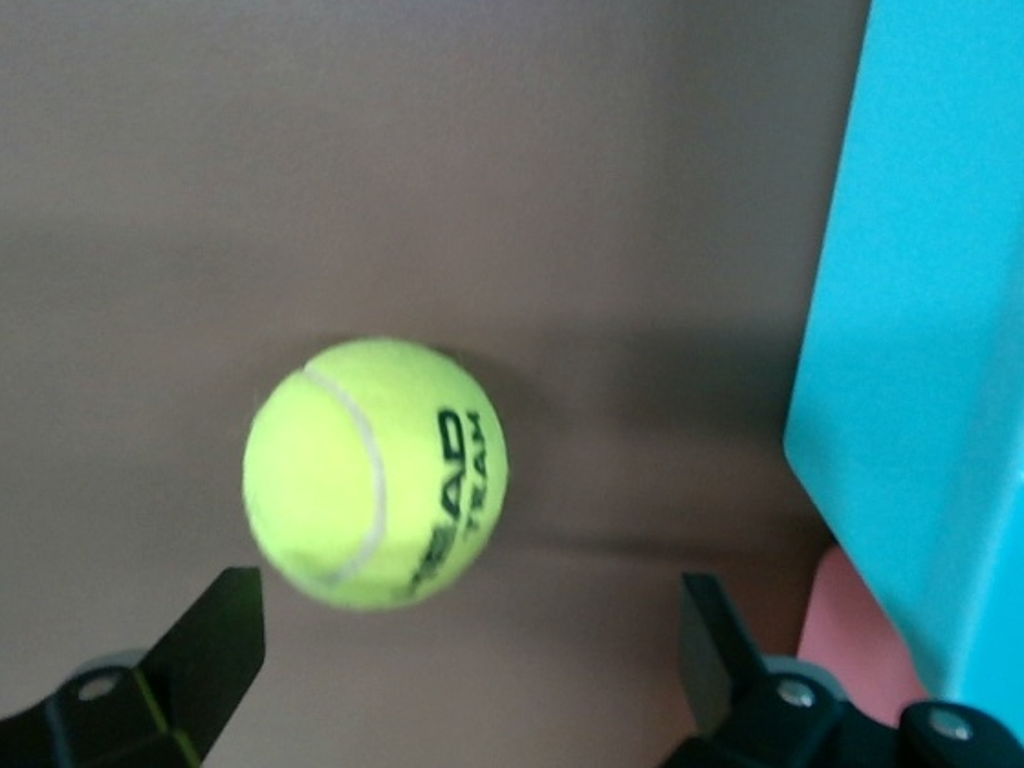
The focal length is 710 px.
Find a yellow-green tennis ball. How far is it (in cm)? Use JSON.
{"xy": [374, 482], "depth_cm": 15.3}
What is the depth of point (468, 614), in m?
0.228
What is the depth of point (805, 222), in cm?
20.5
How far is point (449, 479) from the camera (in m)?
0.162
